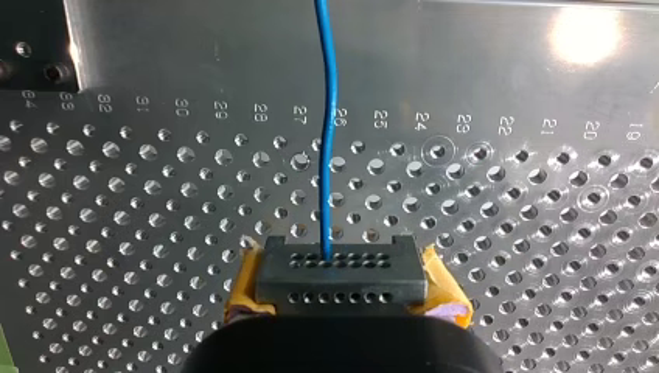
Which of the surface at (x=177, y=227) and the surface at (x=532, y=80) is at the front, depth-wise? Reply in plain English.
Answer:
The surface at (x=532, y=80) is closer.
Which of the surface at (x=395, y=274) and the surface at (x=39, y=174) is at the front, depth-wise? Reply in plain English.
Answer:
The surface at (x=395, y=274) is closer.
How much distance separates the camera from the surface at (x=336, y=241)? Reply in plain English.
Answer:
Depth: 26 centimeters.
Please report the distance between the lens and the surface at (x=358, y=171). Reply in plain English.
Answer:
Estimated at 24 centimeters.
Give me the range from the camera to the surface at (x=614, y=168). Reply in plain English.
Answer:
Looks like 23 centimeters.
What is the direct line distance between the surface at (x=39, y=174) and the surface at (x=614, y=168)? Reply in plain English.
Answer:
~30 centimeters
